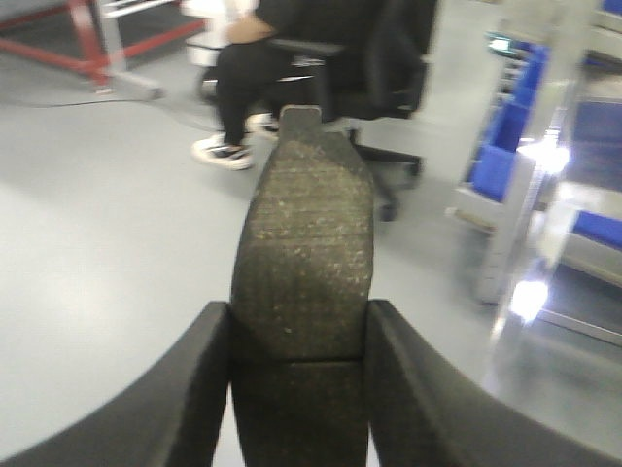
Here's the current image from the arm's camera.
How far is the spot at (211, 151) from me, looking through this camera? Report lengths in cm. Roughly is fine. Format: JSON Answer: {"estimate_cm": 210}
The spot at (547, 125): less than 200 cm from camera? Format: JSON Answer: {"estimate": true}
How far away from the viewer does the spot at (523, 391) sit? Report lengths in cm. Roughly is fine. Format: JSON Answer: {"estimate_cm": 126}
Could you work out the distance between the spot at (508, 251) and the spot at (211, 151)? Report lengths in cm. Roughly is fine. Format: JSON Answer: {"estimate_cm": 130}
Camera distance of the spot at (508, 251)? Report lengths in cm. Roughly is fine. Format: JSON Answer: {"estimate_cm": 131}
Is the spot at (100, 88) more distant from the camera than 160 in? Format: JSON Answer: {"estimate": false}
